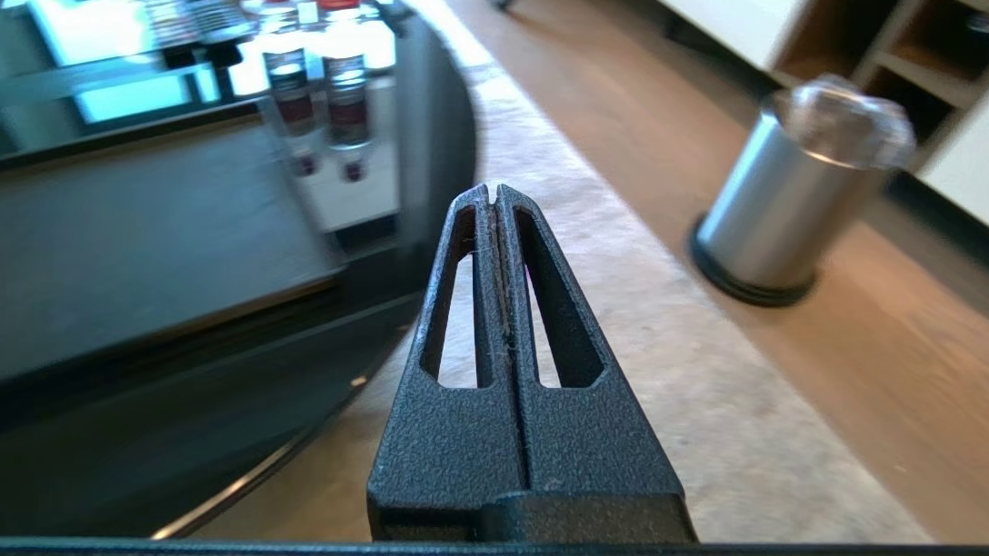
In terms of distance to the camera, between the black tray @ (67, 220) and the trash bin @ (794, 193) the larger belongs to the trash bin.
